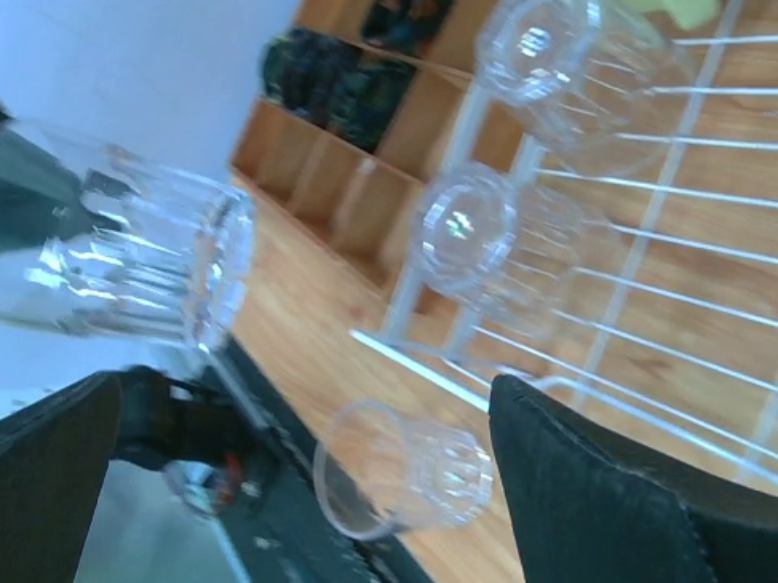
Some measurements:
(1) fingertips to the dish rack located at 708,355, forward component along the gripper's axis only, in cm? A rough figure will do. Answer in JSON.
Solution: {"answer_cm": 11}
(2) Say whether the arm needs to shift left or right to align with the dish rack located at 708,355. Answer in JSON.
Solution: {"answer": "right"}
